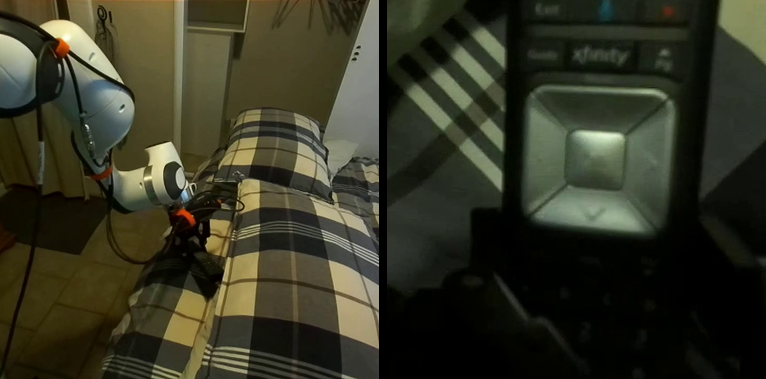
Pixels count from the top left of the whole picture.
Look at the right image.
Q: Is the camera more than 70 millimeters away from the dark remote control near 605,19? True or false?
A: True.
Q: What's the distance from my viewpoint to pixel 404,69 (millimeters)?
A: 230 millimeters.
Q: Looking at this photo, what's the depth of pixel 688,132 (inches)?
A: 5.8 inches.
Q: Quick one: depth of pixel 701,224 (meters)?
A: 0.159 meters.
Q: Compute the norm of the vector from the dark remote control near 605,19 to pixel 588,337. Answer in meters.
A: 0.076 meters.
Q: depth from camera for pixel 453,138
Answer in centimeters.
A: 23.1 centimeters.
